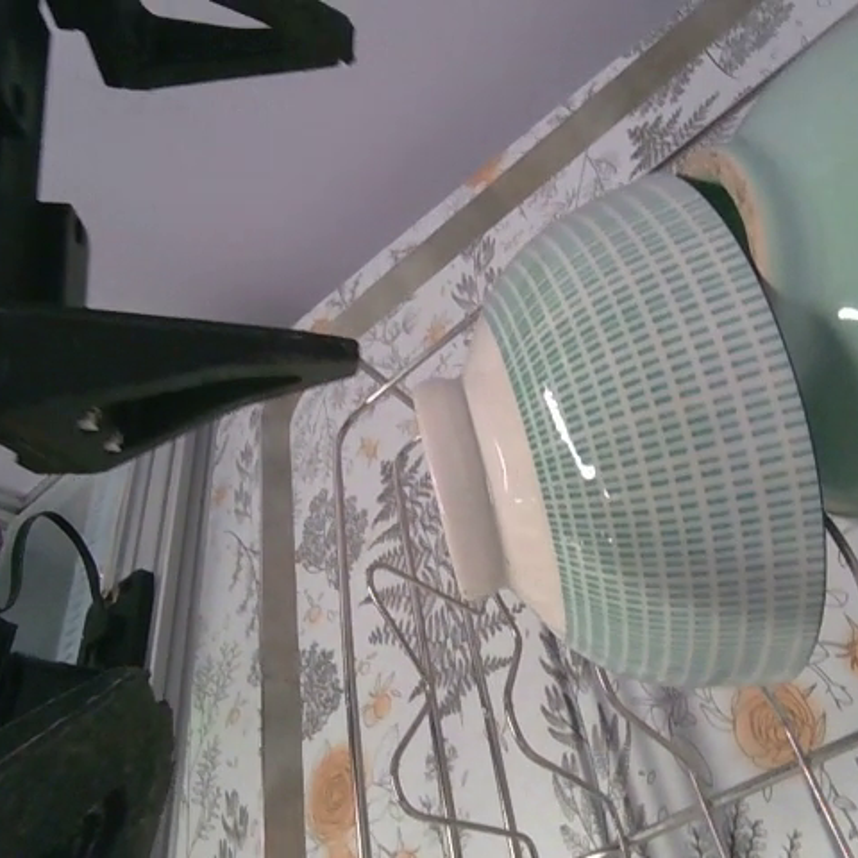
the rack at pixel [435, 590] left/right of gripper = left
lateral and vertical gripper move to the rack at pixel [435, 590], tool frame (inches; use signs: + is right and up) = (-1.9, -5.8)
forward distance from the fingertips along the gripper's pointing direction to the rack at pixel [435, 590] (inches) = 8.6
